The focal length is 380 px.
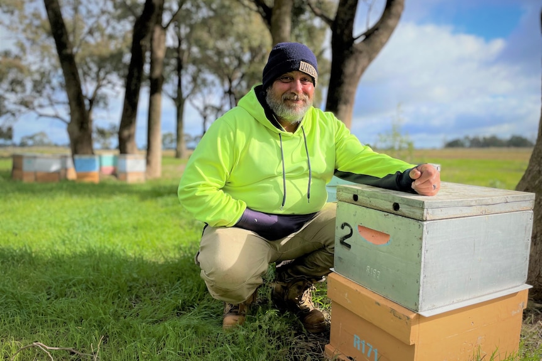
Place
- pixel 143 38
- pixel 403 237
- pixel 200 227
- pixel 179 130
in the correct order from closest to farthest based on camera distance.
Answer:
pixel 403 237
pixel 200 227
pixel 143 38
pixel 179 130

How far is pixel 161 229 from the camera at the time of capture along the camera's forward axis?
4.69m

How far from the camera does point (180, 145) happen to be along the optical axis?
2356 cm

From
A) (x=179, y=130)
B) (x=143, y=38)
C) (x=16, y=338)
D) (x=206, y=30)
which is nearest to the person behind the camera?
(x=16, y=338)

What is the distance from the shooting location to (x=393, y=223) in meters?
1.66

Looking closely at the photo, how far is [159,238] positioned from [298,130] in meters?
2.50

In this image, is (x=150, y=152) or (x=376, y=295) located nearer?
(x=376, y=295)

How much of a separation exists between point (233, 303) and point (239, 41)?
17873mm

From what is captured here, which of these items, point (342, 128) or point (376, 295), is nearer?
point (376, 295)

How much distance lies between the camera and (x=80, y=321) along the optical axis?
8.01 feet

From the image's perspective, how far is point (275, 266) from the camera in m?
3.05

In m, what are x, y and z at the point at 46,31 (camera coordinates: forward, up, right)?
(16.86, 6.56, -9.89)

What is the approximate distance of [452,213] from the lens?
5.16ft

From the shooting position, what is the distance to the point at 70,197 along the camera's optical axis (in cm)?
691

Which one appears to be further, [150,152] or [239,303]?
[150,152]

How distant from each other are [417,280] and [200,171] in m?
1.27

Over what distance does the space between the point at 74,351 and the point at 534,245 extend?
3025 mm

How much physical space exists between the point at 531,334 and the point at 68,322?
2857 millimetres

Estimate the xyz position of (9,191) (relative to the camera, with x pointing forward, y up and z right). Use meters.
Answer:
(7.30, -0.22, -4.99)

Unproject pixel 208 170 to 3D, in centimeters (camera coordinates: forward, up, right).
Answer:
(222, 6, -36)

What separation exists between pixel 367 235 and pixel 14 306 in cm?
237

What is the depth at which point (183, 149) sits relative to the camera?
2417 centimetres

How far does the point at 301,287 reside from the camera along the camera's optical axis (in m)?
2.56
